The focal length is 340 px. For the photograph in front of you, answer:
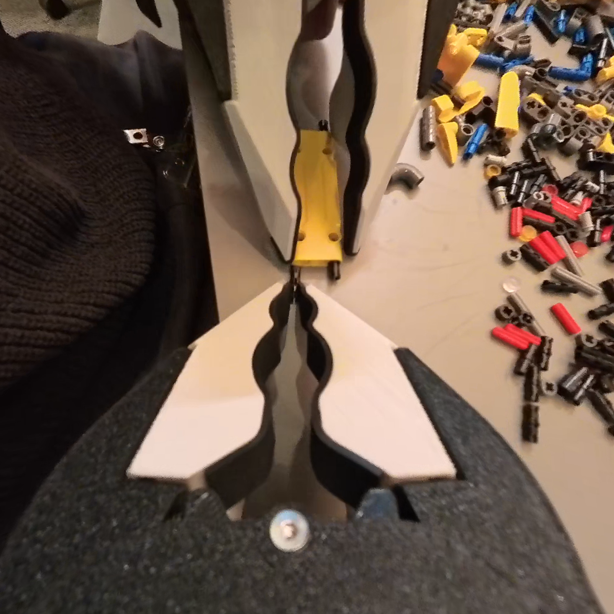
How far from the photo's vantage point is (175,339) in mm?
195

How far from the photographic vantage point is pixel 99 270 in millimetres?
150

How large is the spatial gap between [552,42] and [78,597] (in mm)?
333

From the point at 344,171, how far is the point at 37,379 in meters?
0.168

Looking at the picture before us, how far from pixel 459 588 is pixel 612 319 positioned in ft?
0.597

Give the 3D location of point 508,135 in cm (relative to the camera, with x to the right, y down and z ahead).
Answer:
(11.2, -9.6, 19.5)

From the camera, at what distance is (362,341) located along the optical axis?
0.099 m

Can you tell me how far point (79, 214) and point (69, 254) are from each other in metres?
0.021

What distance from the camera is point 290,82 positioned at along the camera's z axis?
0.193 meters

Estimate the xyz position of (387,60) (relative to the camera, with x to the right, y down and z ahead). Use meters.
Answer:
(0.028, -0.087, 0.123)

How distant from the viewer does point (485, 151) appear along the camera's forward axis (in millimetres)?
194

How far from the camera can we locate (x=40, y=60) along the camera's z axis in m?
0.176

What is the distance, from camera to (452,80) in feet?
0.654

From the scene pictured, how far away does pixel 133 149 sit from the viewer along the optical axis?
0.652ft

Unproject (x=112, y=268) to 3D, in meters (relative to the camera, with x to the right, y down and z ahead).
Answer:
(-0.092, -0.018, 0.157)

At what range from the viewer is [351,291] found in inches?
6.30
